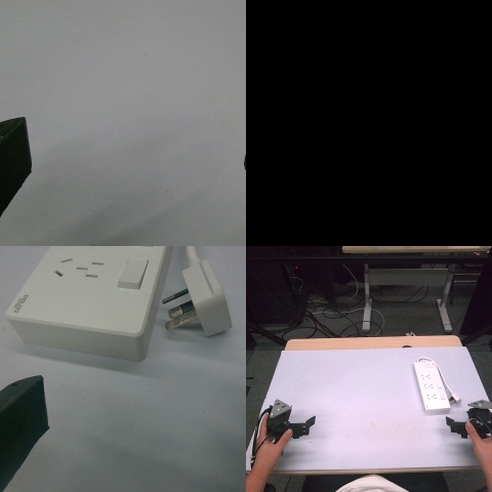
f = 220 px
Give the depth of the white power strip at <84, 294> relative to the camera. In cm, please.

13.7 cm

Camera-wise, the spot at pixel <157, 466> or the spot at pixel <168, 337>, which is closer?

The spot at pixel <157, 466>

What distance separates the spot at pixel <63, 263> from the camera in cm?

15.5 cm

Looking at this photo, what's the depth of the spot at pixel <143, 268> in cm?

14.2 cm

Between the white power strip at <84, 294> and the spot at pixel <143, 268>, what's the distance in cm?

4.2 cm

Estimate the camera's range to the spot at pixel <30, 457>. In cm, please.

11.5 cm

